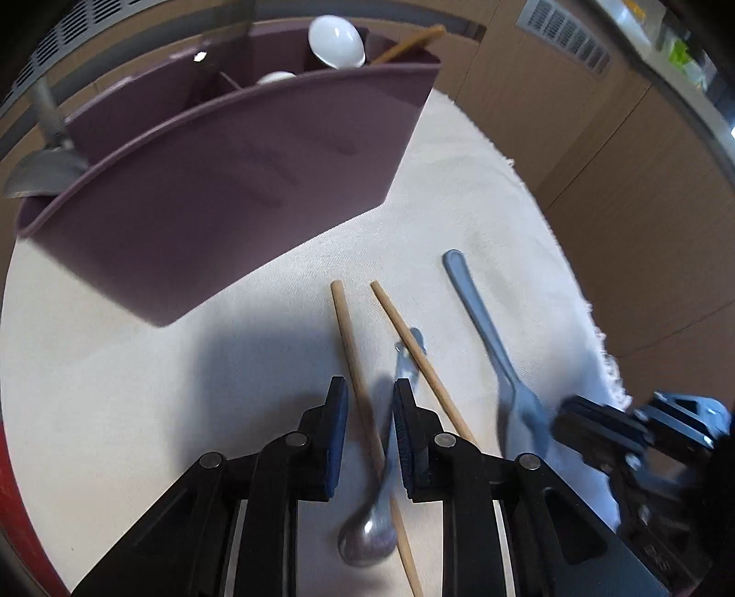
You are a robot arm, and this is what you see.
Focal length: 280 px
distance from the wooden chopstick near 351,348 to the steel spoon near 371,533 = 10cm.
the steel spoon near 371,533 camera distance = 11cm.
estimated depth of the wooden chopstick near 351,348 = 14cm.
